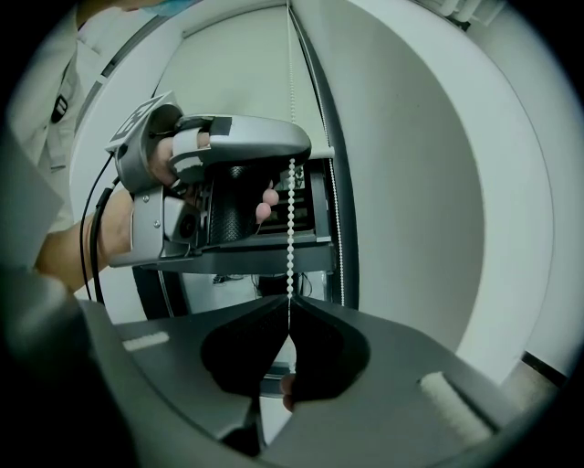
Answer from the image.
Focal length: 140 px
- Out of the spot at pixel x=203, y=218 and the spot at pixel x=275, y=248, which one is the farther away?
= spot at pixel x=275, y=248
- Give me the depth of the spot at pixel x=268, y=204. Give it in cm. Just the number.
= 13
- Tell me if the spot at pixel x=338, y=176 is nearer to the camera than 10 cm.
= No.
